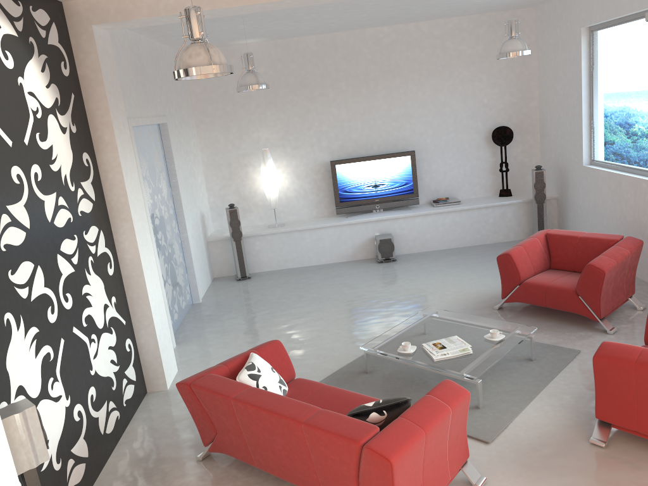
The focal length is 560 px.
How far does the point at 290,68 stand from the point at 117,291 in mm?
5157

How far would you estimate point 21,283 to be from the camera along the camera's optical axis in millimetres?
3438

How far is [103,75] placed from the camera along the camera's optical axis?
4.69 metres

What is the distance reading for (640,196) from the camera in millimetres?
6420

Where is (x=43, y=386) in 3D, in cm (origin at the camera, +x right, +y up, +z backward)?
(-177, -91, -354)

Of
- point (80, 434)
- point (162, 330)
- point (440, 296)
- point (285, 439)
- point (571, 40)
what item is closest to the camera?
point (285, 439)

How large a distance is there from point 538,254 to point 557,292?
68 centimetres

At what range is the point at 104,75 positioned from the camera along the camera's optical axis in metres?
4.71

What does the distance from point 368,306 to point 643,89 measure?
3.99 m

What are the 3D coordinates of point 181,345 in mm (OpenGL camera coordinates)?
(-1615, -1169, -6380)

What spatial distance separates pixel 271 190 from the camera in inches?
348

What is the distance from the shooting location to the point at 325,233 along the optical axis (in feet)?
28.9

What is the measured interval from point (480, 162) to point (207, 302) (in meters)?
4.91

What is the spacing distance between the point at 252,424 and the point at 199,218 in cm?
539

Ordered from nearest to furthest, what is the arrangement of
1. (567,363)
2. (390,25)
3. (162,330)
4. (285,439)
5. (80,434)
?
1. (285,439)
2. (80,434)
3. (567,363)
4. (162,330)
5. (390,25)

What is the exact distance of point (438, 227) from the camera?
883cm

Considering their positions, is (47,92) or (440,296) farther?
(440,296)

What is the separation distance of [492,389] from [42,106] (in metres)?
4.08

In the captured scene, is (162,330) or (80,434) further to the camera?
(162,330)

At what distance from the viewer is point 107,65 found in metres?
4.81

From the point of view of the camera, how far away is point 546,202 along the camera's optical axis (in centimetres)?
877

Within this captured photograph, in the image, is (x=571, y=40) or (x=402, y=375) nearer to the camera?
(x=402, y=375)

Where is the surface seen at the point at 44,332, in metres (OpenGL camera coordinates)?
(-1.81, -0.58, -3.64)
